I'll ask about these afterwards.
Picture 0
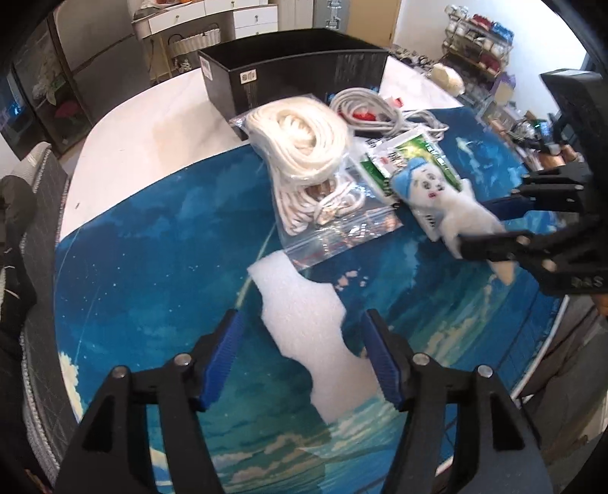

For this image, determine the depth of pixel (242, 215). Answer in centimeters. 14.9
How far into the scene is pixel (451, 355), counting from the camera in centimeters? 11.4
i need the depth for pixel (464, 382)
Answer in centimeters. 6.0
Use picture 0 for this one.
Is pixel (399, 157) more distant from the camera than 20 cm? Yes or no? No.
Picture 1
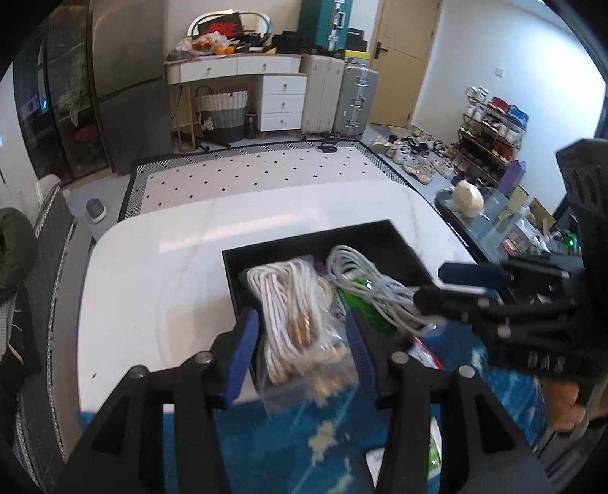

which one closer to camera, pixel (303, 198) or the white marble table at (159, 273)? white marble table at (159, 273)
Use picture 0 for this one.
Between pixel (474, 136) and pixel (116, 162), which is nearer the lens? pixel (116, 162)
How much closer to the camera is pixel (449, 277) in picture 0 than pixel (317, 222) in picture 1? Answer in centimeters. 17.4
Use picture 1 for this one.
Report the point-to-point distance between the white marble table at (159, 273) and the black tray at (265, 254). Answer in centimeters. 13.7
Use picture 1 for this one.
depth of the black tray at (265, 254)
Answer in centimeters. 19.1
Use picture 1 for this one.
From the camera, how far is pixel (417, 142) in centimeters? 212.8
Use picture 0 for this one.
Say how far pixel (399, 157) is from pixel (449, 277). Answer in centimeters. 9.0
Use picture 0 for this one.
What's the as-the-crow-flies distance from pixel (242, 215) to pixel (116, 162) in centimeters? 17.7
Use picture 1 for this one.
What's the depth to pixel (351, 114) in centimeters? 163.6
